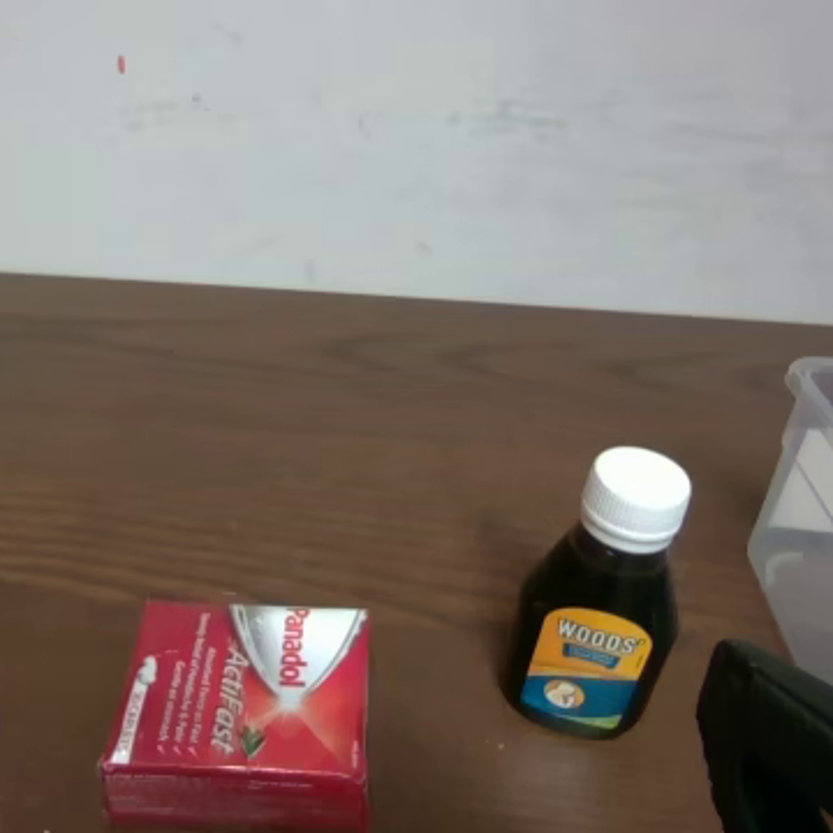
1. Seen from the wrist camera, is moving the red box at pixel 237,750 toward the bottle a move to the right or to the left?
right
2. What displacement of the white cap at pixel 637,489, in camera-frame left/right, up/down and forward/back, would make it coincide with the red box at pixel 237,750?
left 12.3 centimeters, then down 8.4 centimeters, then forward 0.9 centimeters
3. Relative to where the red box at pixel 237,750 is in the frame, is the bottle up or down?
up
